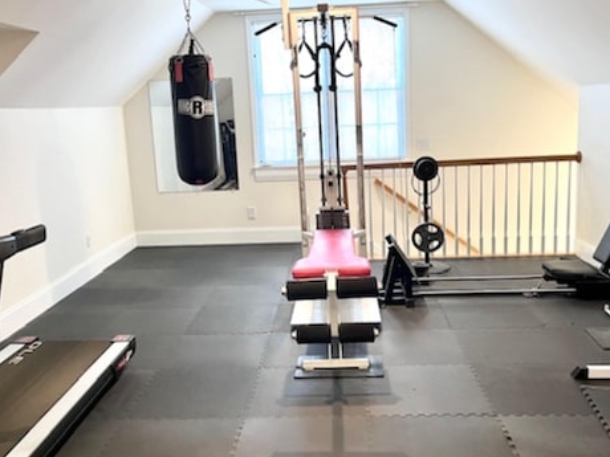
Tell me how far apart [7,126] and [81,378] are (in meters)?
2.20

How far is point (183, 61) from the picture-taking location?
14.3ft

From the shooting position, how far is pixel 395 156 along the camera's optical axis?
6.72m

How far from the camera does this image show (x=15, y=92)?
14.2ft

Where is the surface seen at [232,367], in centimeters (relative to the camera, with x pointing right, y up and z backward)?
(-42, -81, -361)

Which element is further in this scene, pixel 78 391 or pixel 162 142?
pixel 162 142

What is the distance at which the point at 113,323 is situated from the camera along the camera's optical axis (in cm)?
446

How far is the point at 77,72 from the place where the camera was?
4.95 m

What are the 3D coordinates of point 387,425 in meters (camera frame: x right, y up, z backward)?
(0.39, -0.92, -2.90)

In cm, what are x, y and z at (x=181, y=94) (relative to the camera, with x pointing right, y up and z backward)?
(-89, 96, -438)

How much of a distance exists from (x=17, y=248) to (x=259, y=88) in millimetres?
5013

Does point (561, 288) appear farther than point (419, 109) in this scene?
No

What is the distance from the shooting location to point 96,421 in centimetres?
305

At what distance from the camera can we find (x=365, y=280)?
3.19 metres

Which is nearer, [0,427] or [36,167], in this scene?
[0,427]

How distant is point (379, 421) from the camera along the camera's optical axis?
2939 mm

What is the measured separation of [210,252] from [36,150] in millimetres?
2244

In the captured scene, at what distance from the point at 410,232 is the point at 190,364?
364cm

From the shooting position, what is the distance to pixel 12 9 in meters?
3.45

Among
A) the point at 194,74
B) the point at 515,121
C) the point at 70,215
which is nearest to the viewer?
the point at 194,74

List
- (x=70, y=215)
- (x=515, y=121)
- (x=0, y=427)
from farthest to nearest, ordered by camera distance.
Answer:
(x=515, y=121) > (x=70, y=215) > (x=0, y=427)

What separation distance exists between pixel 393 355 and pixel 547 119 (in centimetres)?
394

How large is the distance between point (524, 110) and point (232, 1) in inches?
126
